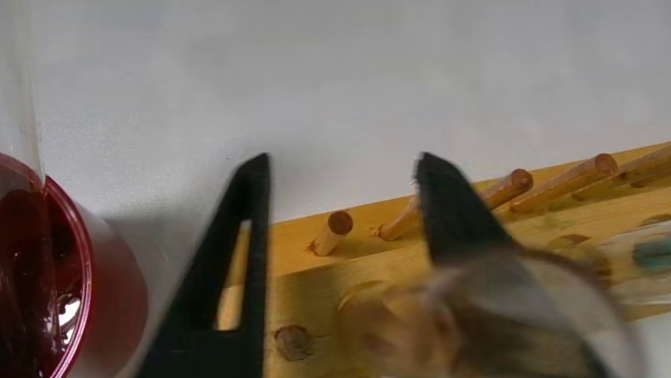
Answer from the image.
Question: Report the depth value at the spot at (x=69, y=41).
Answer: 24.7 cm.

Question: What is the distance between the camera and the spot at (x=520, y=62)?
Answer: 26.9 cm.

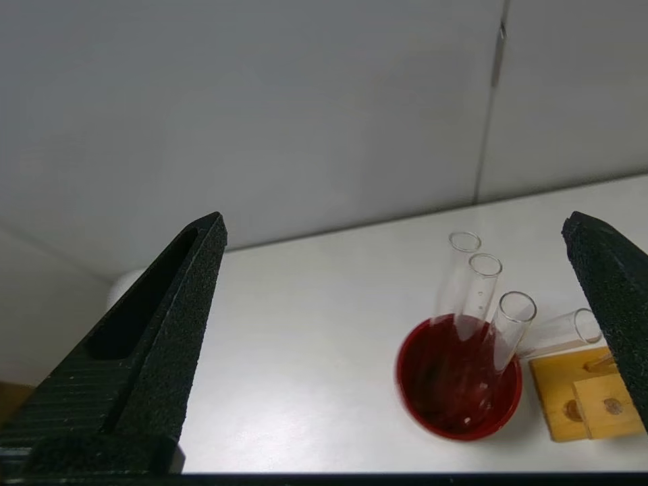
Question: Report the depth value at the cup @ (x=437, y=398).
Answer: 33.4 cm.

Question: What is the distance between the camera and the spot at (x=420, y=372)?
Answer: 32.5 cm.

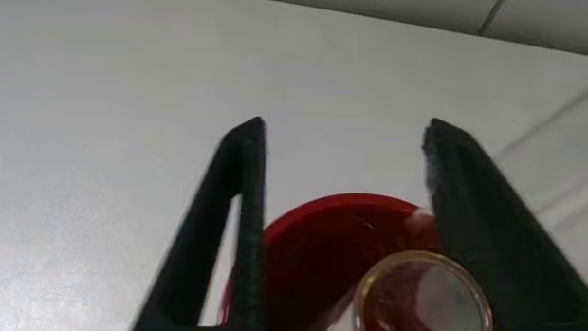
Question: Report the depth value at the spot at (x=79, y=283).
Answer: 26.0 cm.

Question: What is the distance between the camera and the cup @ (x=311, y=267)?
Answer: 20.4 cm.

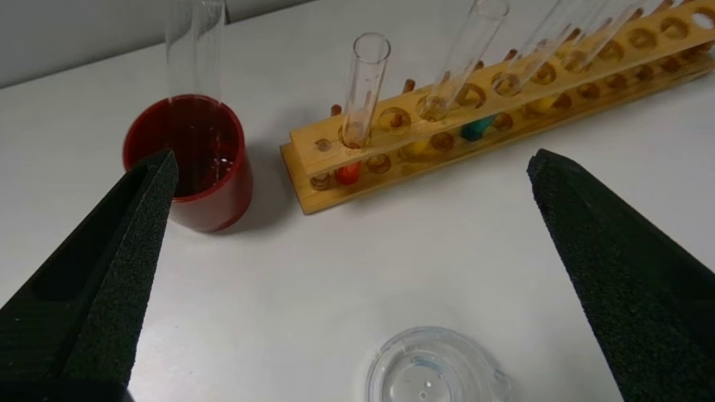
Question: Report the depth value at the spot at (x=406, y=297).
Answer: 36.4 cm.

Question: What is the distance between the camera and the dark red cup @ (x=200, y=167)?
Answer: 35.0 cm.

